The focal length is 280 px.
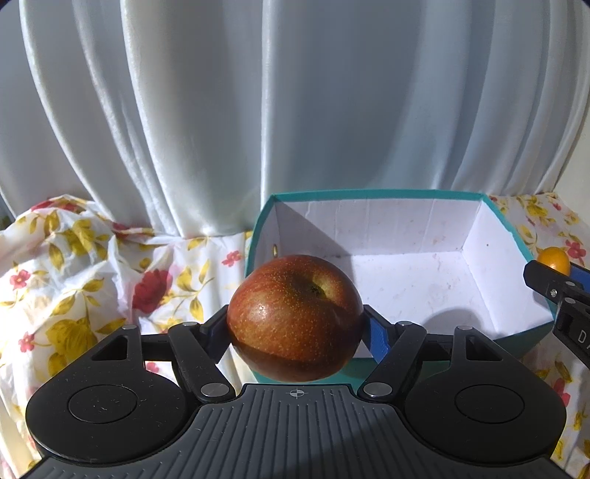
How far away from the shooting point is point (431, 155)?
0.396 metres

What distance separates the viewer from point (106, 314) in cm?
28.5

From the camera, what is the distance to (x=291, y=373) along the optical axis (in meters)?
0.102

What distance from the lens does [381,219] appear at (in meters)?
0.342

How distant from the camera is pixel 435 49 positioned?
0.272 m

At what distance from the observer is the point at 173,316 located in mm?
327

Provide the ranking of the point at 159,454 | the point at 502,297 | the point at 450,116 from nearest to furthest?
the point at 159,454
the point at 502,297
the point at 450,116

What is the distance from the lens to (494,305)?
0.279m

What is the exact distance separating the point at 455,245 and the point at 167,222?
1.496ft

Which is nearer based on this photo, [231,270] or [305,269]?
[305,269]

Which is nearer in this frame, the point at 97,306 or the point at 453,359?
the point at 453,359

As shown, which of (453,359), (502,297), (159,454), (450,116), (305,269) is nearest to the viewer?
(159,454)

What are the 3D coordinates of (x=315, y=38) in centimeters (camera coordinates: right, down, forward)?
(2.3, -23.5, 25.1)

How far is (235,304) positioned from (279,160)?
0.908ft

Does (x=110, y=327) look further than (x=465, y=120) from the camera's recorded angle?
No

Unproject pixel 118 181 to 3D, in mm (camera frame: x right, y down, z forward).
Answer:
(-272, -96, 355)

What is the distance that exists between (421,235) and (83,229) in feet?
1.659

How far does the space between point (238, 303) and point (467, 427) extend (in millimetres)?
93

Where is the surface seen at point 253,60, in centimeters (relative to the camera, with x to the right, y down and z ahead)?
(-5.0, -21.7, 27.4)

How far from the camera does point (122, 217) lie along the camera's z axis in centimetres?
39.7

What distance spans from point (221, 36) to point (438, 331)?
1.405 feet

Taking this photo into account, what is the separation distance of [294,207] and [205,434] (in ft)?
0.982

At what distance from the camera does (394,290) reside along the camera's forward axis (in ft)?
1.095
